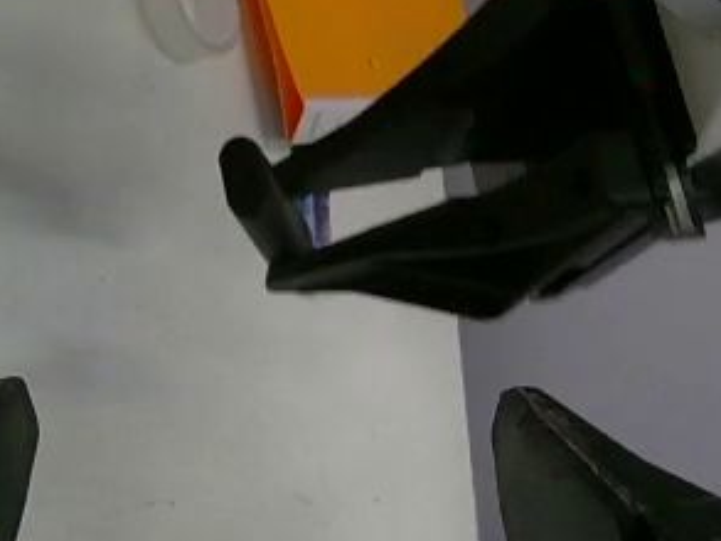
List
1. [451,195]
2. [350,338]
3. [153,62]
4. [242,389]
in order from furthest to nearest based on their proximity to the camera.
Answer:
[451,195] > [350,338] > [242,389] > [153,62]

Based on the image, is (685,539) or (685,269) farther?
(685,269)

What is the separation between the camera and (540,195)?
254 millimetres

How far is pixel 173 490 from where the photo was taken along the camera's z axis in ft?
1.31

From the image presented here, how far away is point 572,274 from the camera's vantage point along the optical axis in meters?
0.28

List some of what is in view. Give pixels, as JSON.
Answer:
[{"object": "small clear ring", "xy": [185, 3]}]

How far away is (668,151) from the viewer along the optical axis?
0.801ft

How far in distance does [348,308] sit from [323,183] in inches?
9.76

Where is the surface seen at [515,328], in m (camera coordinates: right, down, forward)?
(0.119, 0.045, 0.756)

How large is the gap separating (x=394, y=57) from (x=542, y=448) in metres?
0.52

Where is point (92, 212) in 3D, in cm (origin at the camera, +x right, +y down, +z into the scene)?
(-10.6, -2.3, 37.7)

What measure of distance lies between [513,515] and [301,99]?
0.37m

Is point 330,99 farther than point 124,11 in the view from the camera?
Yes

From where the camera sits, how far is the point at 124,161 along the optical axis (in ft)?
1.31

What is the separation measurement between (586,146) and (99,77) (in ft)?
0.74

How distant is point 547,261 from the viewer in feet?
0.88

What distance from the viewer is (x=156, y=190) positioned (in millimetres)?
415

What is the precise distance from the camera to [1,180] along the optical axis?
1.107 feet
